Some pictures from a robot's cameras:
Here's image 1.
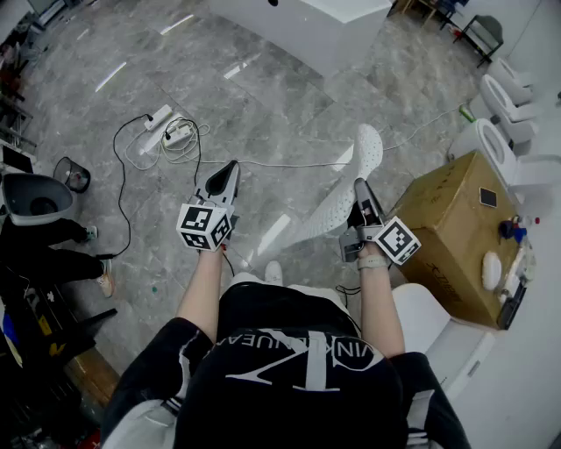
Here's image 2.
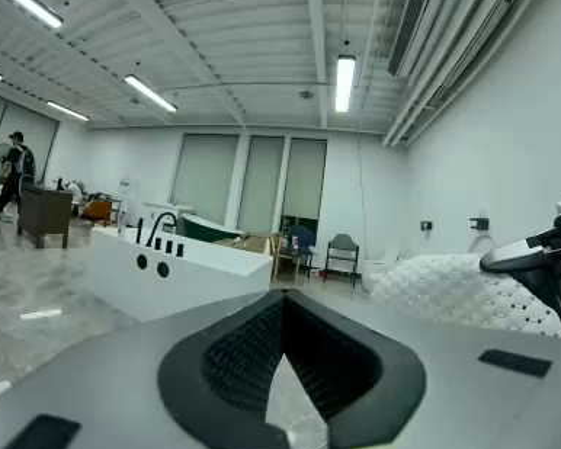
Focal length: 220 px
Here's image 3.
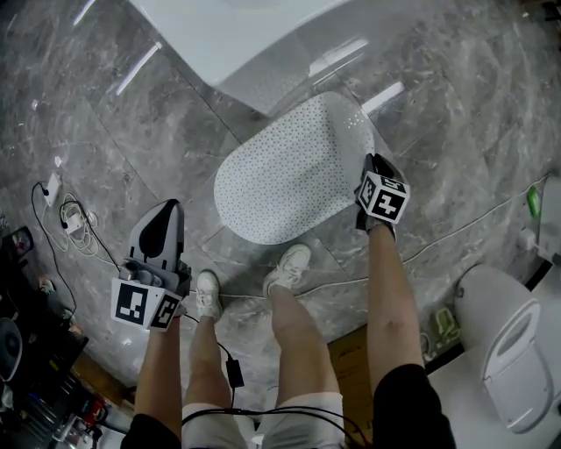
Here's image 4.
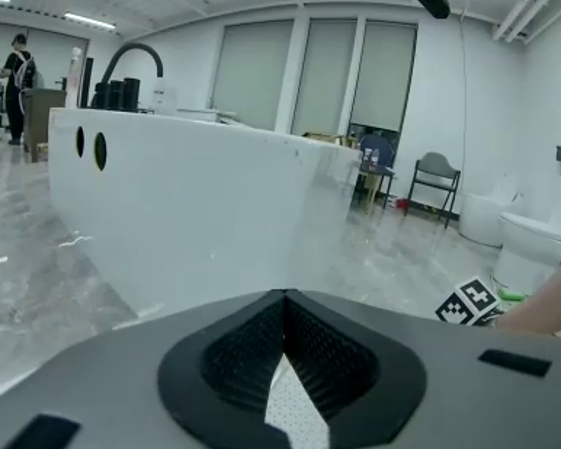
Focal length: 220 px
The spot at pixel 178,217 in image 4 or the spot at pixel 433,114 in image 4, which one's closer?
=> the spot at pixel 178,217 in image 4
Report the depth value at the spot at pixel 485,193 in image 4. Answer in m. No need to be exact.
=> 2.4 m
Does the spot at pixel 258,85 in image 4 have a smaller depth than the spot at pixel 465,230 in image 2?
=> nope
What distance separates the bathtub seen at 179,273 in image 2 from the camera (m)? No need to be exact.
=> 1.4 m
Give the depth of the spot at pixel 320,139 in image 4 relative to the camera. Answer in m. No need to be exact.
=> 1.7 m
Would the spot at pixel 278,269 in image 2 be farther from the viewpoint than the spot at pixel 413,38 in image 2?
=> yep
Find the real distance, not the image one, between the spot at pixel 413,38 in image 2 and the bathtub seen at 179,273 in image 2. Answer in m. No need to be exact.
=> 2.8 m
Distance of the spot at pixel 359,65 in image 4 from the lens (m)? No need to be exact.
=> 2.6 m
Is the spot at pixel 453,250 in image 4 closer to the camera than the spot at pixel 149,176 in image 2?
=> yep
